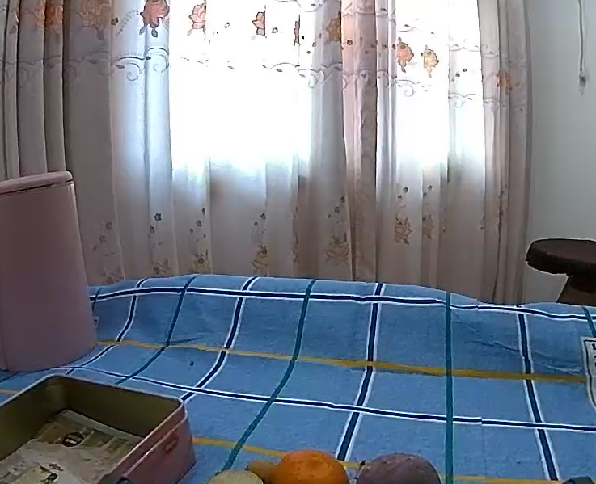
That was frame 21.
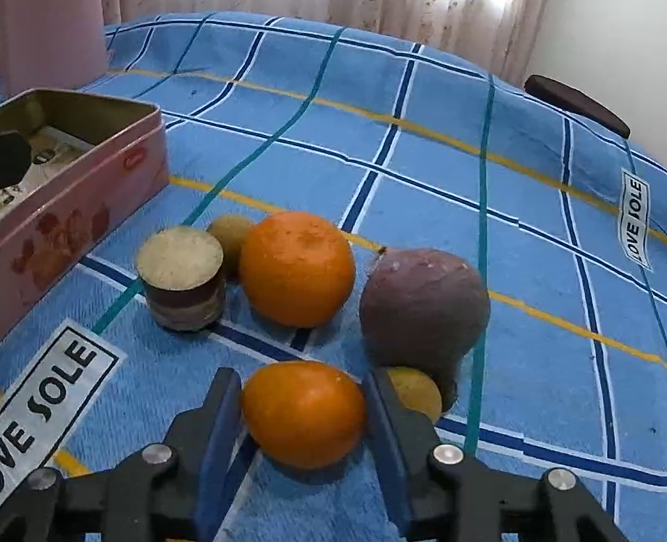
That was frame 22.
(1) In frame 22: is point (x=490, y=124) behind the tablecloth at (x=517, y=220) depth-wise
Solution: yes
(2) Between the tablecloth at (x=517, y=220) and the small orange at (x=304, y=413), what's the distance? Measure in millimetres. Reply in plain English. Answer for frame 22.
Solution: Measured point to point, the tablecloth at (x=517, y=220) and the small orange at (x=304, y=413) are 212 millimeters apart.
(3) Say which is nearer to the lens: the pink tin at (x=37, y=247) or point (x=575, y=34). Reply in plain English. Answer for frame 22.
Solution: Of the pink tin at (x=37, y=247) and point (x=575, y=34), the one in front from the camera's view is the pink tin at (x=37, y=247).
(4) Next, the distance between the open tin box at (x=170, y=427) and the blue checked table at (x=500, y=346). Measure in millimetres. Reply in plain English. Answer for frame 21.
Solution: Measured in 3D, the distance from the open tin box at (x=170, y=427) to the blue checked table at (x=500, y=346) is 317 millimeters.
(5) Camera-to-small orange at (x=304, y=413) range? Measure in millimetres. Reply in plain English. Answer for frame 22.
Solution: The distance from the camera to the small orange at (x=304, y=413) is 103 millimeters.
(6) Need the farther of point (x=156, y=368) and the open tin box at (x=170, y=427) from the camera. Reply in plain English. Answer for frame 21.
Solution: Ranking point (x=156, y=368) and the open tin box at (x=170, y=427) by depth, the farther comes out as point (x=156, y=368).
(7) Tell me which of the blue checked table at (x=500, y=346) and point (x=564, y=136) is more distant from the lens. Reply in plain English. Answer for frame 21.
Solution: Looking at the blue checked table at (x=500, y=346) and point (x=564, y=136), the one further back is point (x=564, y=136).
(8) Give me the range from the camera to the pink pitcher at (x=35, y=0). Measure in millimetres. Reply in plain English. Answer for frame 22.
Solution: The image puts the pink pitcher at (x=35, y=0) at a depth of 237 millimeters.
